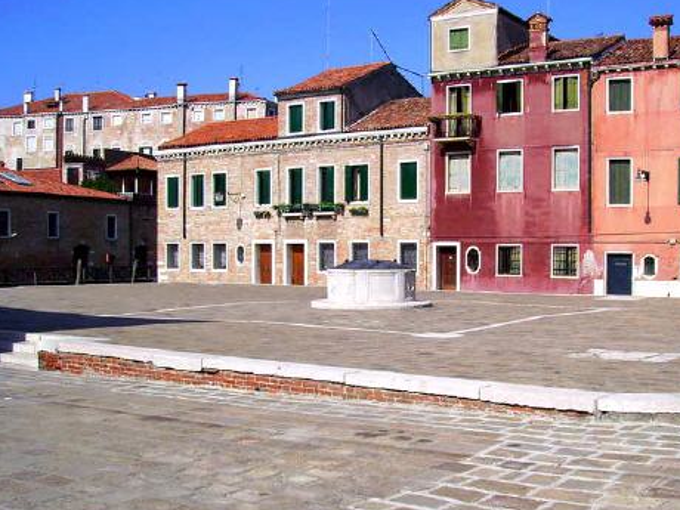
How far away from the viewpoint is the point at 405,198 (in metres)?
37.9

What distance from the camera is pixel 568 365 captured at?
10809 millimetres

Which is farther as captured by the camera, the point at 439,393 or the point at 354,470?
the point at 439,393

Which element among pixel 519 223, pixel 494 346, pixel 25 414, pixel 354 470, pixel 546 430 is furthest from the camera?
pixel 519 223

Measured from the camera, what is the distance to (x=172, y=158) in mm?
46697

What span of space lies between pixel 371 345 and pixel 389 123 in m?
26.4

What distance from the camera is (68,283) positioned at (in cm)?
4961

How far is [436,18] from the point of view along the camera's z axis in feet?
121

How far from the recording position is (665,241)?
103ft

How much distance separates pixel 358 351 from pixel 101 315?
10.9 meters

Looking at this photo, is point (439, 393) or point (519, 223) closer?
point (439, 393)

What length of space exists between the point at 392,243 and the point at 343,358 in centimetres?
2677

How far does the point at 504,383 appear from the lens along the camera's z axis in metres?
8.77

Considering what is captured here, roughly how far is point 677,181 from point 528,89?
7.06 meters

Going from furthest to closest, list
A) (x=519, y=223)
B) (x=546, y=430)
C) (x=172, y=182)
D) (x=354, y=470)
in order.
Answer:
(x=172, y=182), (x=519, y=223), (x=546, y=430), (x=354, y=470)

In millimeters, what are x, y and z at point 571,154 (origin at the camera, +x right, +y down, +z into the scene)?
(9201, -4003, 33524)

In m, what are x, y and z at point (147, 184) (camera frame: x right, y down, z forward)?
(-13.26, -4.89, 59.78)

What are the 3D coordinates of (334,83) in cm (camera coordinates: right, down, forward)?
(-23, -813, 4063)

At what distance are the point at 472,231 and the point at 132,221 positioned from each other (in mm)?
28098

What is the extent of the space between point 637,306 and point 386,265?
7897 mm

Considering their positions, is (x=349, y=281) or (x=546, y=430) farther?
(x=349, y=281)

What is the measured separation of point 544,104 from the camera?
3398 cm

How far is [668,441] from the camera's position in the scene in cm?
685
